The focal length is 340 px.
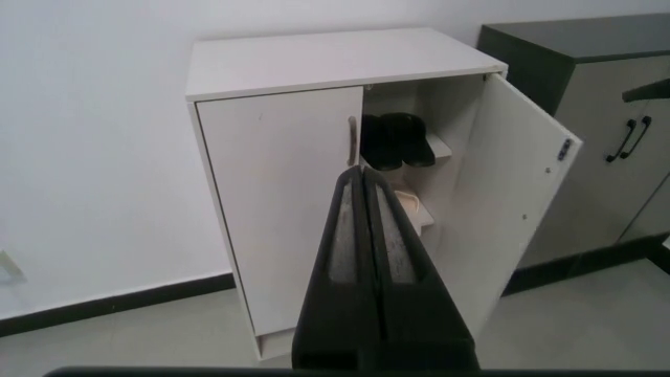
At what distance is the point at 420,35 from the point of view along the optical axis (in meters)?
0.591

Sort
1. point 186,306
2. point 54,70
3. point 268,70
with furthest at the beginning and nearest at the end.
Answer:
point 186,306
point 54,70
point 268,70

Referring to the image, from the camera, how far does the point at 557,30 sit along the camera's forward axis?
63.7 centimetres

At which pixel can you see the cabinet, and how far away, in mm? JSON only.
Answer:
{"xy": [313, 63], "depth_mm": 456}

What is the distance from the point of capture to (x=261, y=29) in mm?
573

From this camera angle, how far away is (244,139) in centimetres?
42.1

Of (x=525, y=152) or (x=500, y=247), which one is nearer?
(x=525, y=152)

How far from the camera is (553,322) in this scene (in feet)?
2.925

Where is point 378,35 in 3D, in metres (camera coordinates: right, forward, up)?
(0.074, 0.587, 0.271)

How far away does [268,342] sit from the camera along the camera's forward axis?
0.798 meters

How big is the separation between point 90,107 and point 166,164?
0.505ft

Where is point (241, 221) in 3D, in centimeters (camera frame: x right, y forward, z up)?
(-13.5, 49.7, -4.0)

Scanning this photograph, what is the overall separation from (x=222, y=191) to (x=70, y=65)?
33.4cm

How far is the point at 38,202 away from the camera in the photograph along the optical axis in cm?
64.5

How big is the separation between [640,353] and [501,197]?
0.723 meters

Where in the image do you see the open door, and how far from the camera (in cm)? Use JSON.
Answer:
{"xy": [519, 179], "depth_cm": 47.5}

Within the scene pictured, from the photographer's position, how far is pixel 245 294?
0.600m

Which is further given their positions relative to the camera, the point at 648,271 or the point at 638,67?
the point at 648,271

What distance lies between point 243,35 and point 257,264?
1.243ft
